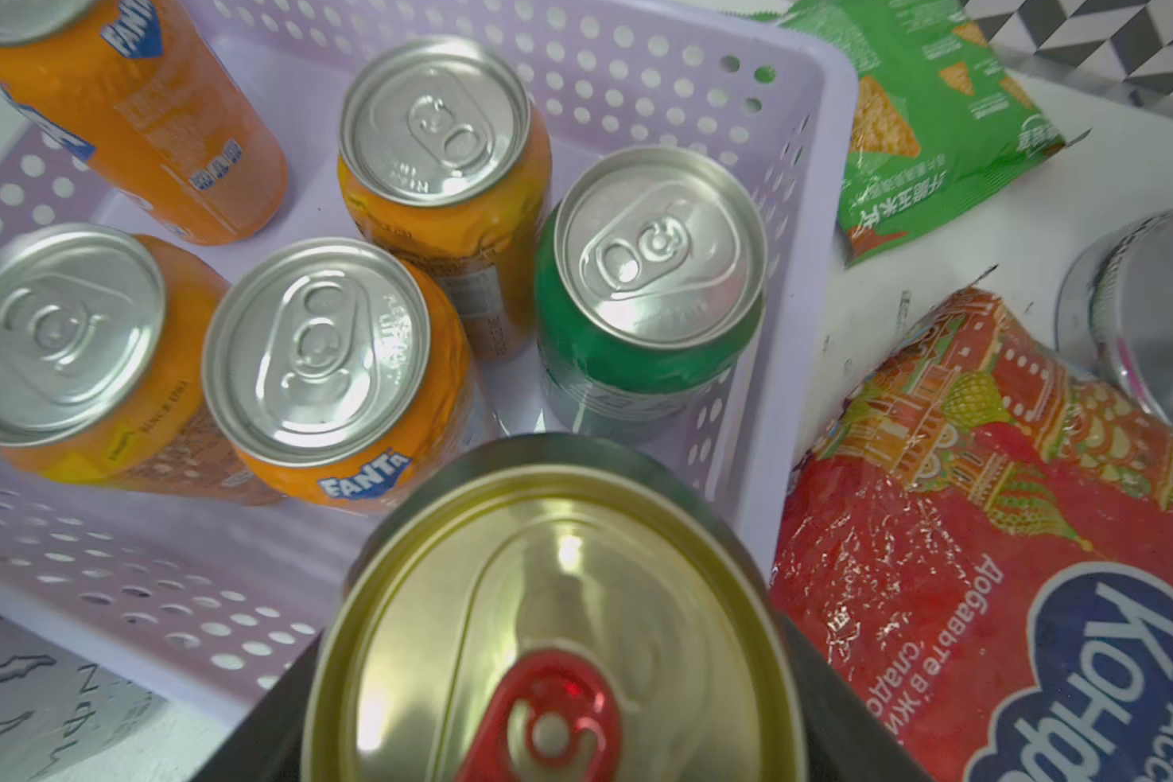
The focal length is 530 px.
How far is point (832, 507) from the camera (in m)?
0.198
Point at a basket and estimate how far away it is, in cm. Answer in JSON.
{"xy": [188, 593], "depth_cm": 18.5}
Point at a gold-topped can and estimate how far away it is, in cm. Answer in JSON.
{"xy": [554, 632], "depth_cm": 6.4}
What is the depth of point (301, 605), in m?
0.214
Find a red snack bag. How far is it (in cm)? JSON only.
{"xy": [1010, 566], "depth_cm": 17.7}
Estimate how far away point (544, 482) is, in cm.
7.0
